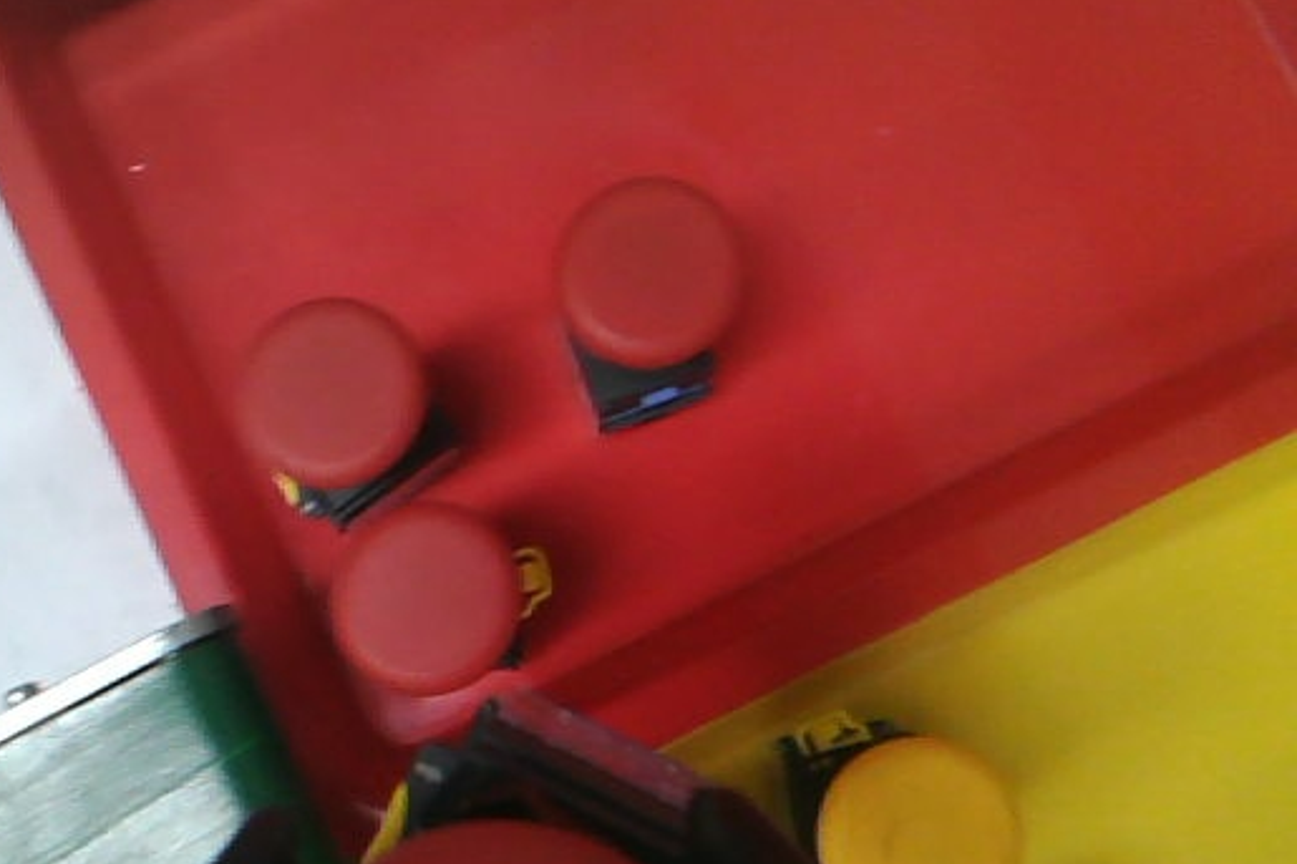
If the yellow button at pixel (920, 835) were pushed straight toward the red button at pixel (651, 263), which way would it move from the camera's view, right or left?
left
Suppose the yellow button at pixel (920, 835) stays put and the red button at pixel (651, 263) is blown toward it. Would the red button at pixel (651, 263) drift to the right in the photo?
yes
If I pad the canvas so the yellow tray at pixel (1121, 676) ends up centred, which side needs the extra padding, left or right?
right
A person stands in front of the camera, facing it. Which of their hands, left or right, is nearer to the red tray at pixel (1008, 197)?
left
